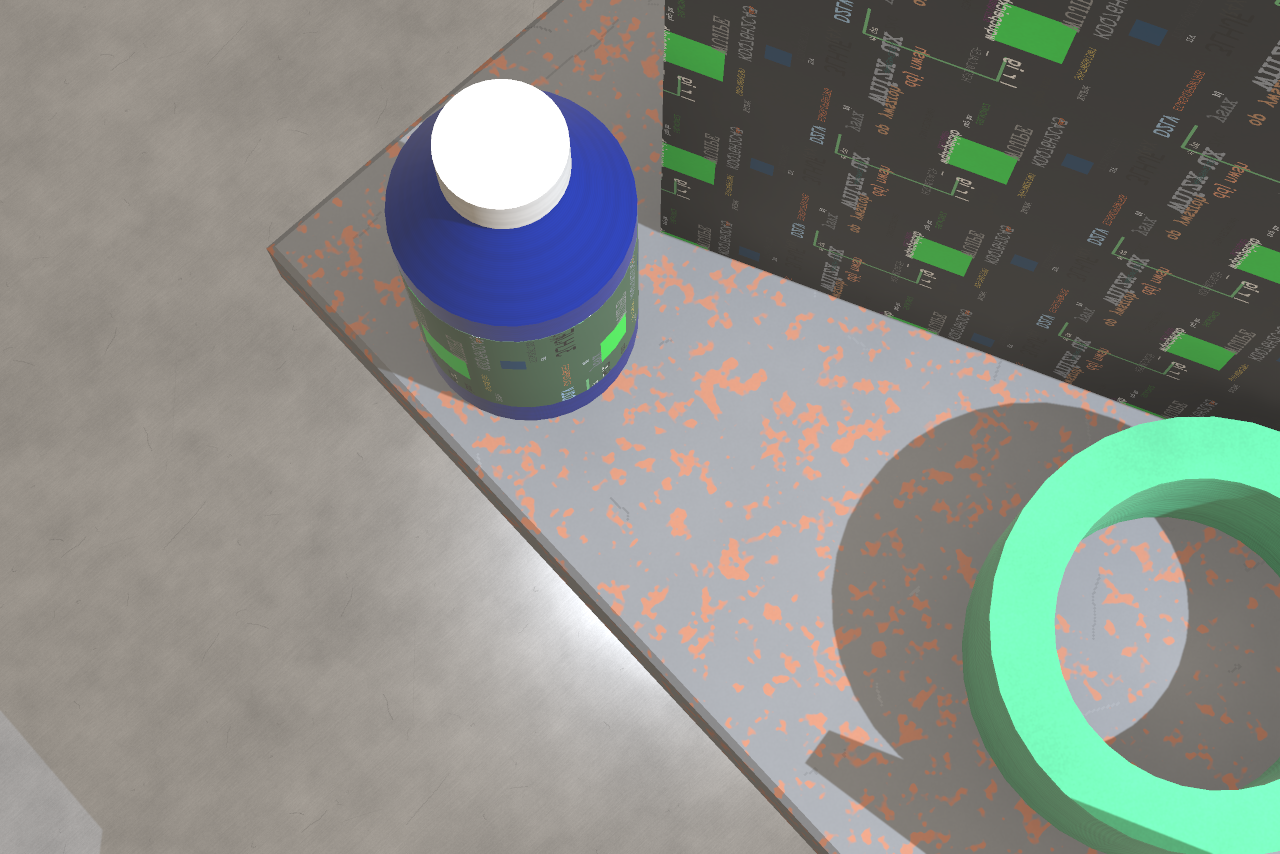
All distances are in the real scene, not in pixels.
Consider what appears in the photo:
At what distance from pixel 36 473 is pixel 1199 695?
84.9 centimetres

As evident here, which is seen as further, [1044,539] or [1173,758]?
[1173,758]

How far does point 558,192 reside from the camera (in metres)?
0.48

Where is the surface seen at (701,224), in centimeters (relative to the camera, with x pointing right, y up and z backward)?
(1.6, 5.4, -58.8)

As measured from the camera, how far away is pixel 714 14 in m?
0.46

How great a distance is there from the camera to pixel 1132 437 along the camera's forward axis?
545 millimetres

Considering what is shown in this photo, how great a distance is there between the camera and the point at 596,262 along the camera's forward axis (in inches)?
19.90

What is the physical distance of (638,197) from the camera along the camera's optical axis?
61.1 centimetres

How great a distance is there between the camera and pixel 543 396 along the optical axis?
1.876 feet

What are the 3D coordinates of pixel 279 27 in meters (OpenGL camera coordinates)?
(-0.218, 0.241, -1.333)

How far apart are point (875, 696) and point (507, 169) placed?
0.19 m

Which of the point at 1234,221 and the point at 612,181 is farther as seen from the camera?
the point at 612,181

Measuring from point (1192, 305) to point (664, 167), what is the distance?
136mm

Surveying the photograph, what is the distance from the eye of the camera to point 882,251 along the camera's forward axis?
55.5cm

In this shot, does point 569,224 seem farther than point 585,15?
No

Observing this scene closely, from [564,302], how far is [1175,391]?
0.17m

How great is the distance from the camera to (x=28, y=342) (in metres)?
1.29

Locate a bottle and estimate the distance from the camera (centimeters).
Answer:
[518, 248], 49.2 centimeters
